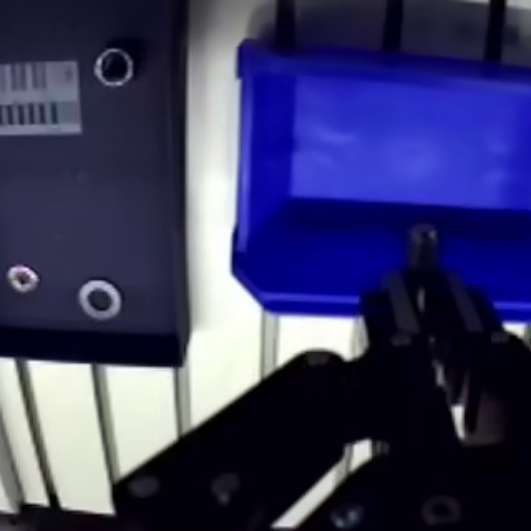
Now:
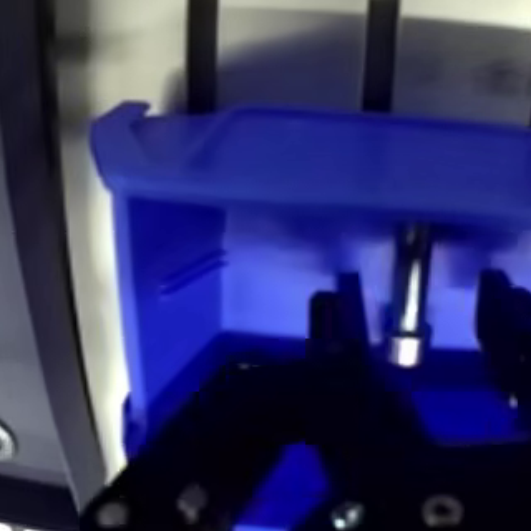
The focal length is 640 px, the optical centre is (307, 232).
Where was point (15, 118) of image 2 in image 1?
[173, 46]
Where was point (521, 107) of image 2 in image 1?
[478, 49]
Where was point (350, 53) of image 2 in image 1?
[375, 16]
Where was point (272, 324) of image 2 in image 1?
[326, 190]
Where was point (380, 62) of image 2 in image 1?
[393, 21]
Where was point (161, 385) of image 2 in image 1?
[258, 224]
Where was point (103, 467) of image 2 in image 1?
[191, 316]
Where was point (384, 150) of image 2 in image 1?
[405, 61]
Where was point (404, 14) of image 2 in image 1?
out of view
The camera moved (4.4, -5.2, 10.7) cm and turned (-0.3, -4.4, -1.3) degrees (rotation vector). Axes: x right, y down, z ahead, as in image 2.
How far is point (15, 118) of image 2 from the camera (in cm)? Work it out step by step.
Match in image 1: (173, 46)
Lens distortion: too large to triangulate
Estimated depth ≈ 15.9 cm
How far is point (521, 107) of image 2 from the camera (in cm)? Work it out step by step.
Match in image 1: (478, 49)
Lens distortion: too large to triangulate
Estimated depth ≈ 17.5 cm
